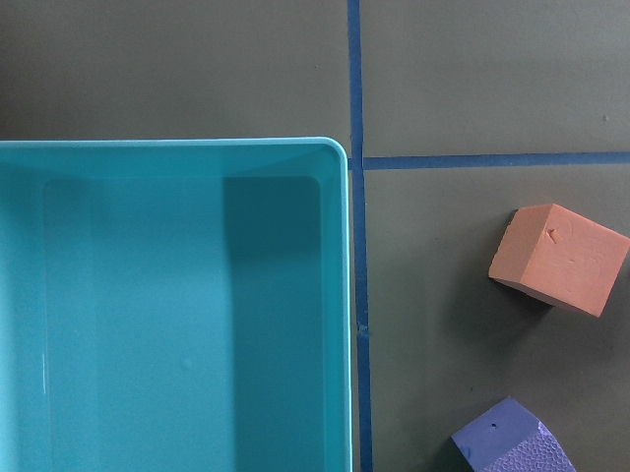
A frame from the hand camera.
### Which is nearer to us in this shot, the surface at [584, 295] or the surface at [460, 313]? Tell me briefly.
Looks like the surface at [584, 295].

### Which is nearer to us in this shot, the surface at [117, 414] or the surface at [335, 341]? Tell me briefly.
Looks like the surface at [335, 341].

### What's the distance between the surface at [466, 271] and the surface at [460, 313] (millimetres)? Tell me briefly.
Somewhere around 34 mm.

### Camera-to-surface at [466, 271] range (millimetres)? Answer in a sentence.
The depth is 377 mm.

